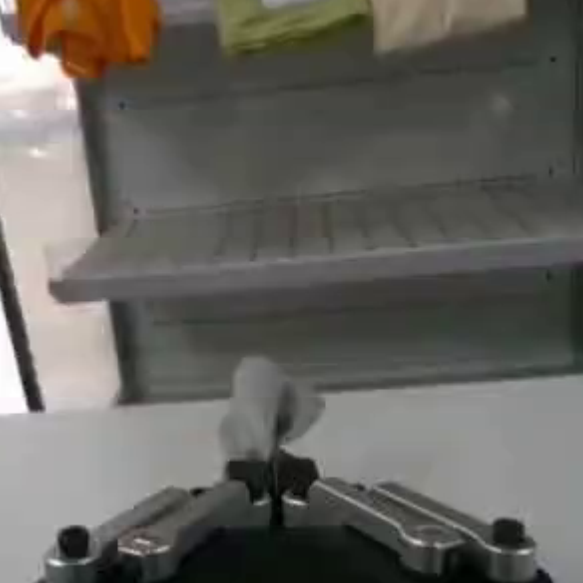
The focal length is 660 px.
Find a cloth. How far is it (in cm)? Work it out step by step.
Position in the image: (88, 12)
Edges: (16, 14), (158, 14)
Size in the image = 158 - 16 = 142 px
Real size ≈ 18.9 cm
Distance = focal length * real size / size in the image = 660 * 18.9 / 142 = 87.8 cm
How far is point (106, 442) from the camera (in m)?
0.397
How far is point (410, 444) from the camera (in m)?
0.363
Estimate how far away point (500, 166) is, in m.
1.233
